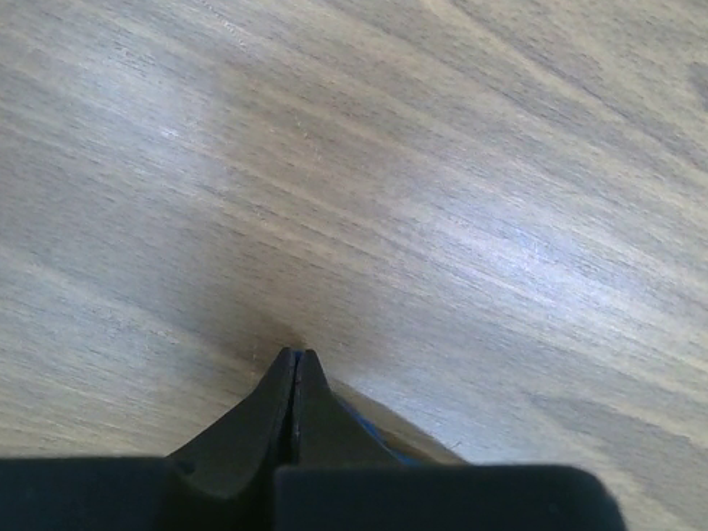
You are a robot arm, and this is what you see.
Length of the straight line joining the spot at (559, 404) and the spot at (497, 216)?
(A) 4 inches
(B) 2 inches
(C) 1 inch
(D) 8 inches
=> (B) 2 inches
Which one's further back, the spot at (0, 35) or the spot at (125, 404)?
(A) the spot at (125, 404)
(B) the spot at (0, 35)
=> (A) the spot at (125, 404)
Depth estimate for the spot at (497, 216), please.
(A) 4 inches
(B) 10 inches
(C) 6 inches
=> (C) 6 inches
